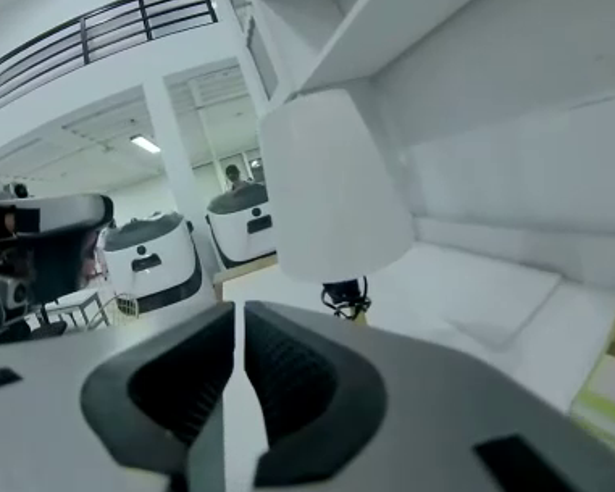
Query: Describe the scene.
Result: A gripper with dark fingers points toward a white surface where a lamp with a white shade stands beside a white wall and shelf. Behind it is a bright room with white and grey machines, a ceiling light and a dark railing above. A person is partly visible in the background.
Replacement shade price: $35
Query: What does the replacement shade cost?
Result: $35
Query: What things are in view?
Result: In view are a gripper, a white lampshade, a black cord, a shelf, white and grey machines, a ceiling light, a dark railing and a person.
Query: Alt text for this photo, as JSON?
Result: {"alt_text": "Wide-angle view past a dark gripper toward a white lampshade on a white surface, with white and grey machines in the background"}
Query: From the lamp at (334, 186), how far is the point at (175, 171) in feet? Just the number.
Result: 6.9
Query: Which of these is closer to the viewer: the point at (246, 18) or the lamp at (334, 186)?
Result: lamp at (334, 186)
